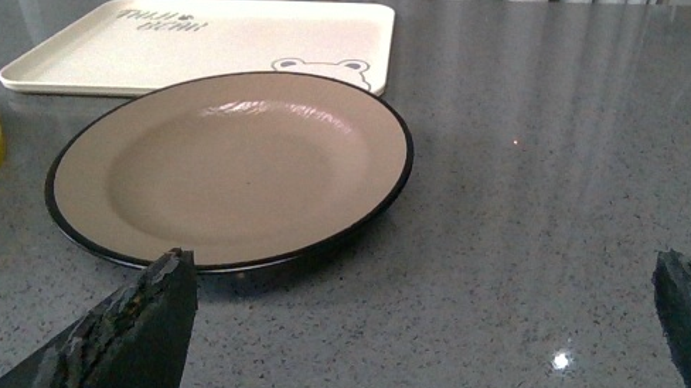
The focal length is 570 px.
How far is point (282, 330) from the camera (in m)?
0.292
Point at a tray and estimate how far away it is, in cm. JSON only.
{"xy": [138, 44], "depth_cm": 63.1}
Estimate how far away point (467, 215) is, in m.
0.374
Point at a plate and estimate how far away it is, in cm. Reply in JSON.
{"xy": [251, 169], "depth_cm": 38.5}
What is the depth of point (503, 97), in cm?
52.6
